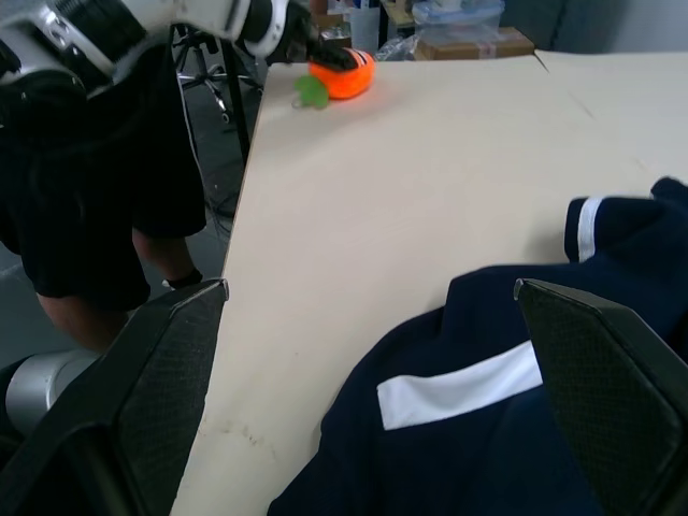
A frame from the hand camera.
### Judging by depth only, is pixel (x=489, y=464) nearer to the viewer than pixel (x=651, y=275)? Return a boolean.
true

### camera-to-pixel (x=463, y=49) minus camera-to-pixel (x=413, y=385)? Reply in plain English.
Around 27.1 in, I think.

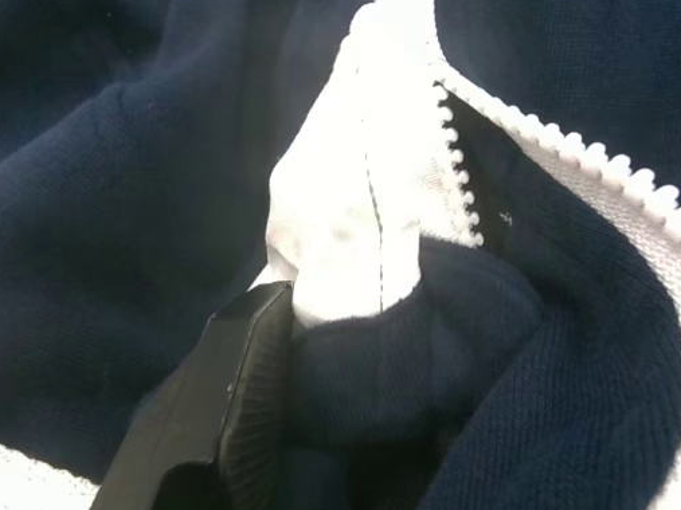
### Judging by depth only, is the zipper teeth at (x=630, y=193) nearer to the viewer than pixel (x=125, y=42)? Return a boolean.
true

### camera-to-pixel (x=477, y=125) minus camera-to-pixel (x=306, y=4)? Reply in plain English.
Around -0.8 in, I think.

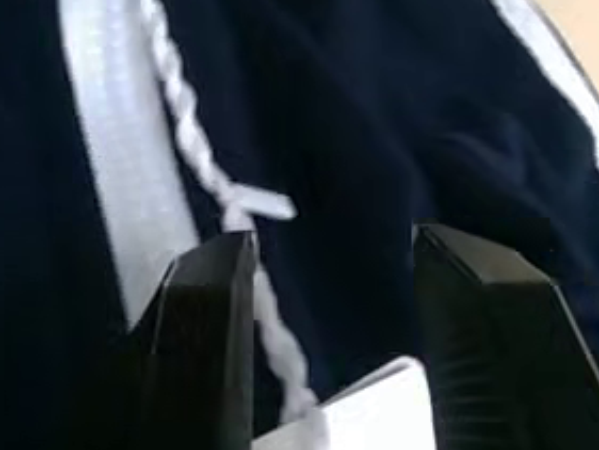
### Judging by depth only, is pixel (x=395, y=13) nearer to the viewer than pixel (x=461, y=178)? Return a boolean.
false

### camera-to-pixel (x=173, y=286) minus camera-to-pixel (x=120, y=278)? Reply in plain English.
Around -2.8 in, I think.

